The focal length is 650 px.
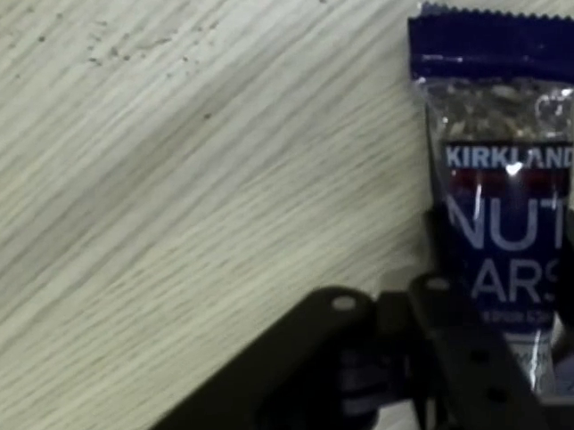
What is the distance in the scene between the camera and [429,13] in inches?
5.94

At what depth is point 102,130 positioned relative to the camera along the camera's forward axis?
0.595ft

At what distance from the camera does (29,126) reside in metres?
0.184

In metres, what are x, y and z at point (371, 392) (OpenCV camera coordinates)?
(0.016, 0.033, 0.122)

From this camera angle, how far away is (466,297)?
117 mm

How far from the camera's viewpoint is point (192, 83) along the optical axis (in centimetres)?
17.4

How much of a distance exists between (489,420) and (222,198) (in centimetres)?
11.4

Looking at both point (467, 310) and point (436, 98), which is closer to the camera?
point (467, 310)

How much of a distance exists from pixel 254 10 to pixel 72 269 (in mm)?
89

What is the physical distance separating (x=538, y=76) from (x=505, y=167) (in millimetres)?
22

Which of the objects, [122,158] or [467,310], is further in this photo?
[122,158]

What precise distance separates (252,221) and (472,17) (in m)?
0.080

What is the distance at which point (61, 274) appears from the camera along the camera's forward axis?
19.5cm

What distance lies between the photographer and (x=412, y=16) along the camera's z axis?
16.0 centimetres

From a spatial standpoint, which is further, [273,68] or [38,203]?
[38,203]

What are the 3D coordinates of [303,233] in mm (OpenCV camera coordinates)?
(5, 5, 181)

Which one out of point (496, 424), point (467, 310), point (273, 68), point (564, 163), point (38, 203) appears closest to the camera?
point (496, 424)

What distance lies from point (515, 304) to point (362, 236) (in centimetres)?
4.8

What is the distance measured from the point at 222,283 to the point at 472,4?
10.2 centimetres

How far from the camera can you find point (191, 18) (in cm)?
16.9

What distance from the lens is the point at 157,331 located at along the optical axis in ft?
0.643

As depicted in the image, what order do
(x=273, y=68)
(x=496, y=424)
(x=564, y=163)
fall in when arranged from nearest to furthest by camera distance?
(x=496, y=424) → (x=564, y=163) → (x=273, y=68)

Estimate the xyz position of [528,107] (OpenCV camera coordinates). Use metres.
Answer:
(0.053, -0.024, 0.137)
